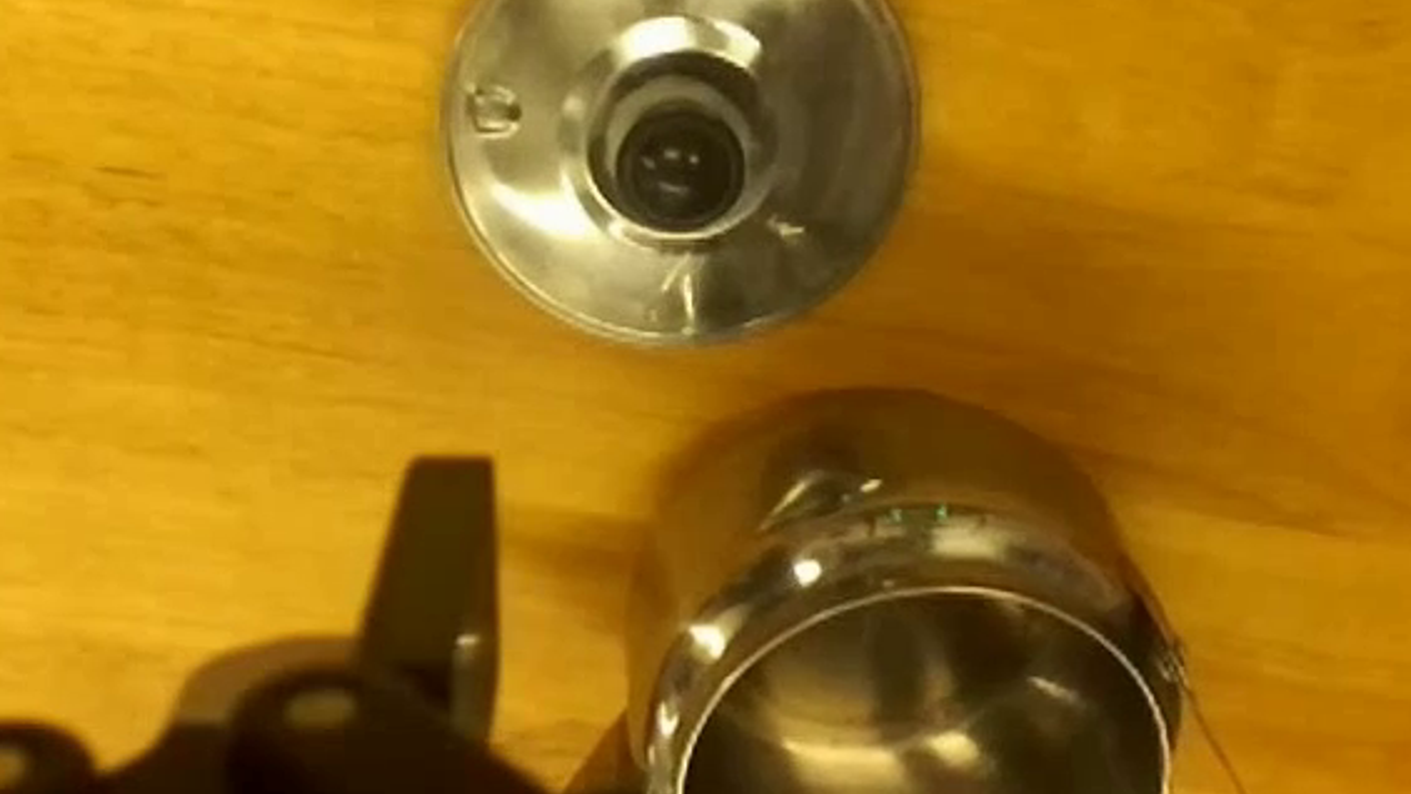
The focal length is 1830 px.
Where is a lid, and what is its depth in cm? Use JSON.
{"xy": [680, 93], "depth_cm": 35.5}
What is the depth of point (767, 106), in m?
0.36
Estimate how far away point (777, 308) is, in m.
0.38
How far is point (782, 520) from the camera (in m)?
0.36
